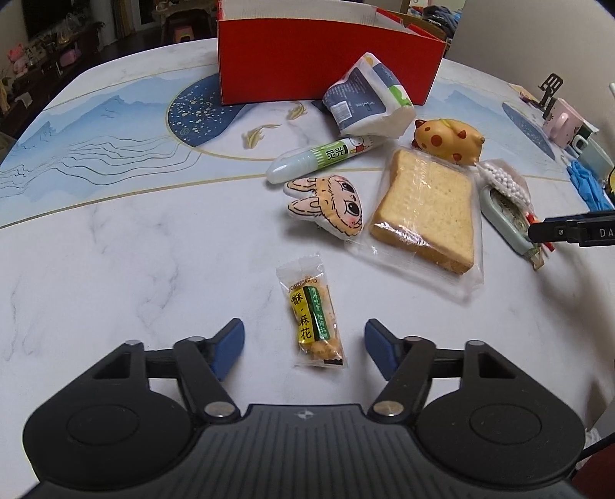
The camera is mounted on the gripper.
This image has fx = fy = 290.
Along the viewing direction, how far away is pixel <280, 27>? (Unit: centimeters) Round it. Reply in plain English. The camera is 22 centimeters from pixel <280, 27>.
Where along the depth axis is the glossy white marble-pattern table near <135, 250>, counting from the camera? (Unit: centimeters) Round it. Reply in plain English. Maybe 19 centimeters.
